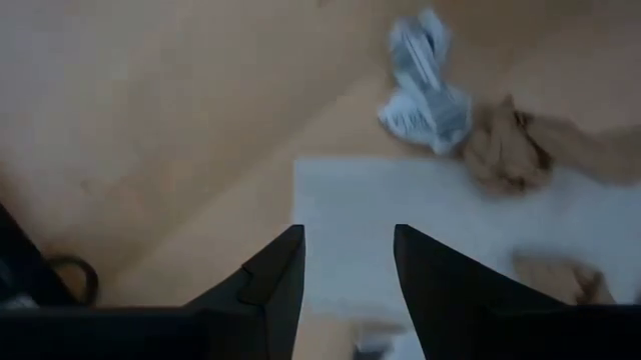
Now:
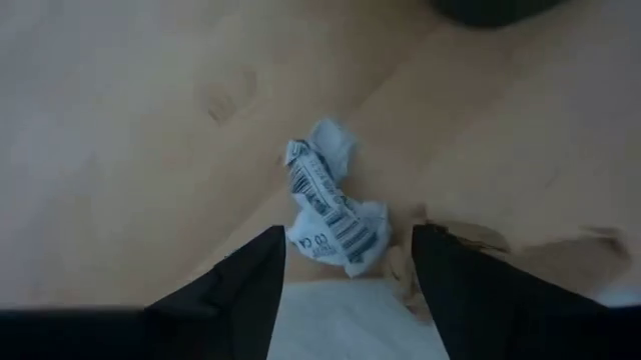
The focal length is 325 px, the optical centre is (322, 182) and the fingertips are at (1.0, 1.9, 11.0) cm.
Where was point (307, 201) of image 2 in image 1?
[412, 80]
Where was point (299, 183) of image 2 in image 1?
[406, 64]
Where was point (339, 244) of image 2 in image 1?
[434, 122]
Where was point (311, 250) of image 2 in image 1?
[403, 129]
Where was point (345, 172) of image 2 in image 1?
[443, 59]
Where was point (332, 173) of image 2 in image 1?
[435, 57]
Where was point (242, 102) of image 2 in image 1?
out of view
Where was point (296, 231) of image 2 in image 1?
[391, 110]
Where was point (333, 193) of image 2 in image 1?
[437, 75]
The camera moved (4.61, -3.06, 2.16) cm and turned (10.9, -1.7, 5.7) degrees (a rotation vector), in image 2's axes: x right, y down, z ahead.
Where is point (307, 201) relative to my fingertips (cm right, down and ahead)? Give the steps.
Same point in image 1: (412, 80)
Lens distortion: small
Corrected for the turn = (412, 80) rotated by (-10.9, 1.7, -5.7) degrees = (411, 136)
Shift in x = 411 - 307 = 104 px
Pixels from centre = 411 - 322 = 89 px
Depth = (focal length × move right - pixels from centre × move ahead) / shift = (325 × 4.61 - 89 × 2.16) / 104 = (1498.25 - 192.24) / 104 = 1306.01 / 104 = 12.6 cm
Right of the camera = (x - centre x) × depth / focal length = (307 - 322) × 12.6 / 325 = -0.6 cm
Down from the camera = (y - centre y) × depth / focal length = (201 - 182) × 12.6 / 325 = 0.7 cm
Offset = (right, down, depth) - fingertips = (-0.6, 0.7, 12.6) - (1.0, 1.9, 11.0) = (-1.6, -1.2, 1.6) cm
Between the fingers? no
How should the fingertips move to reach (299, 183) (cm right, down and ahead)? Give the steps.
Same point in image 1: (406, 64)
Lens distortion: small
Corrected for the turn = (406, 64) rotated by (-10.9, 1.7, -5.7) degrees = (403, 122)
Shift in x = 403 - 299 = 104 px
Pixels from centre = 403 - 322 = 81 px
Depth = (focal length × move right - pixels from centre × move ahead) / shift = (325 × 4.61 - 81 × 2.16) / 104 = (1498.25 - 174.96) / 104 = 1323.29 / 104 = 12.7 cm
Right of the camera = (x - centre x) × depth / focal length = (299 - 322) × 12.7 / 325 = -0.9 cm
Down from the camera = (y - centre y) × depth / focal length = (183 - 182) × 12.7 / 325 = 0.0 cm
Offset = (right, down, depth) - fingertips = (-0.9, 0.0, 12.7) - (1.0, 1.9, 11.0) = (-1.9, -1.9, 1.7) cm
Between the fingers? no
